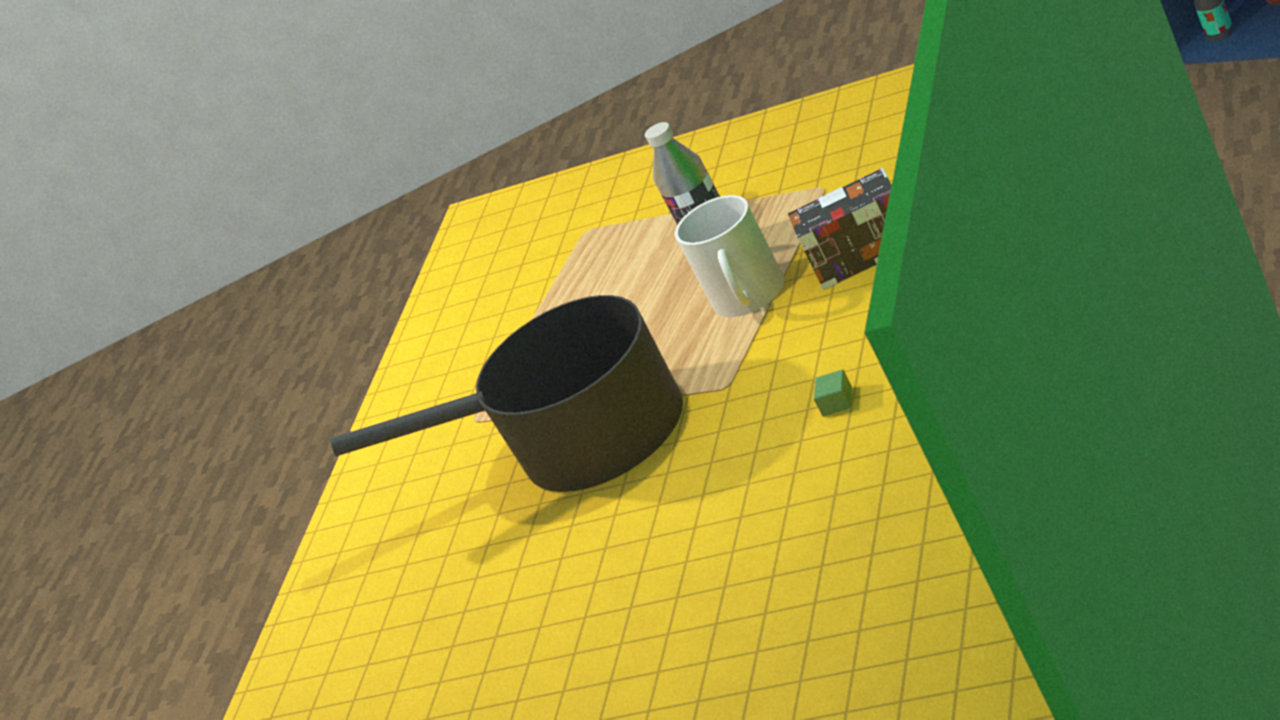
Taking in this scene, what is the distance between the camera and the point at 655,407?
255.8 cm

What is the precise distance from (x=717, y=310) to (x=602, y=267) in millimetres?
263

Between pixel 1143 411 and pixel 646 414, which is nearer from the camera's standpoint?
pixel 1143 411

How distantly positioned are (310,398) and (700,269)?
214.4 cm

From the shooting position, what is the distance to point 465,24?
5099 millimetres

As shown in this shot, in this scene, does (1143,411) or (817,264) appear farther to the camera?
(817,264)

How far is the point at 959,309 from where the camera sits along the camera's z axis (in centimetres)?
178.7

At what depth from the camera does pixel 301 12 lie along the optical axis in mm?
5026

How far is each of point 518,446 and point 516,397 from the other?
0.389ft

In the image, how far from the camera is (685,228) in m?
2.720

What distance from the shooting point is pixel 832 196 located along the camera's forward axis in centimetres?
267.8

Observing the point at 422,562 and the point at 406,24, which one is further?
the point at 406,24

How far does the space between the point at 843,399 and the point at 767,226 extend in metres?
0.432

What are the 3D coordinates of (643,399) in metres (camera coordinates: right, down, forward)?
(0.004, 0.042, 2.542)

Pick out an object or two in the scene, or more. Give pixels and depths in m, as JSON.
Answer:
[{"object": "box", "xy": [844, 228], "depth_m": 2.642}, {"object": "mug", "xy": [730, 256], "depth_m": 2.664}]

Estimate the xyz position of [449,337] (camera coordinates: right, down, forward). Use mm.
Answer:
(-238, -28, 2979)

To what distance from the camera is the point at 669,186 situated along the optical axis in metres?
2.757

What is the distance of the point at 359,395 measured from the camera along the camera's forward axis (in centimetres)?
462.0
